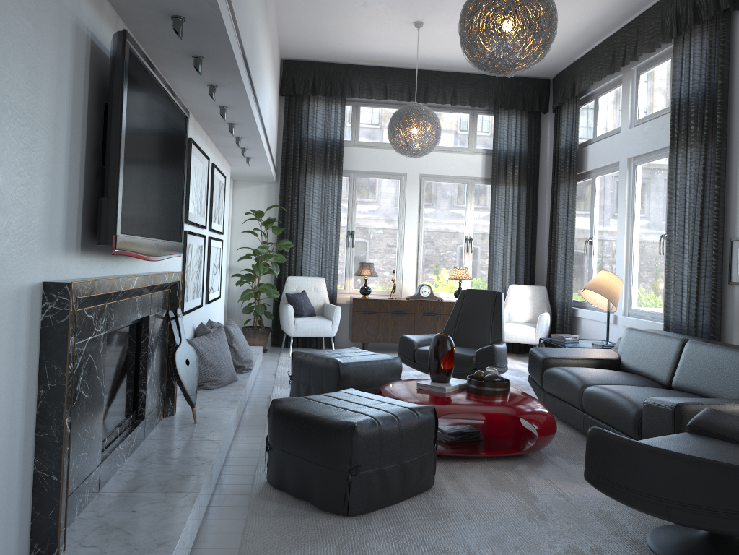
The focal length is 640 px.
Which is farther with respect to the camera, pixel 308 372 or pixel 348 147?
pixel 348 147

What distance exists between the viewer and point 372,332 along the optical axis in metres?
7.03

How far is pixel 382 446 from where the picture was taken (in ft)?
8.56

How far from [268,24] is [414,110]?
1.60 meters

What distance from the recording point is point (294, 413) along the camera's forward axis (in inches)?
108

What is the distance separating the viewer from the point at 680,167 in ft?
16.4

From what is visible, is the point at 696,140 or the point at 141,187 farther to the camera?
the point at 696,140

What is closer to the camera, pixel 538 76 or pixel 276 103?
pixel 276 103

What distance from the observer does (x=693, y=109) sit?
4841 millimetres

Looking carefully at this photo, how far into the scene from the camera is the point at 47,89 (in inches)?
69.1

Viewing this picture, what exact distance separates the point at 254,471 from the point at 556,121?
582cm

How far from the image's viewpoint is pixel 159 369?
3211mm

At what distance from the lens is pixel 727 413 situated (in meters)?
2.66

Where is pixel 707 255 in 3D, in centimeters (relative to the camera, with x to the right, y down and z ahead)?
(246, 3, 464)

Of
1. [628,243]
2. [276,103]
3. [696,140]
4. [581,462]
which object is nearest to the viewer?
[581,462]

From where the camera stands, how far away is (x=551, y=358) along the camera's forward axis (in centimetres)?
446

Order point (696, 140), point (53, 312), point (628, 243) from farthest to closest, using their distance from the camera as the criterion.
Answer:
1. point (628, 243)
2. point (696, 140)
3. point (53, 312)

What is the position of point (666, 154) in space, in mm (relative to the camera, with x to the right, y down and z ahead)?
(2516, -825, 5418)

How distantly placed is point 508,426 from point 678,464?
1925 millimetres

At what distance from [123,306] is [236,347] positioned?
7.59ft

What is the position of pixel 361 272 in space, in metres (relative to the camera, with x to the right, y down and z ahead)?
(-0.08, 0.22, 7.08)

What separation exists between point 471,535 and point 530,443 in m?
1.29

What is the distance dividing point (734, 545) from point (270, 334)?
5.71 metres
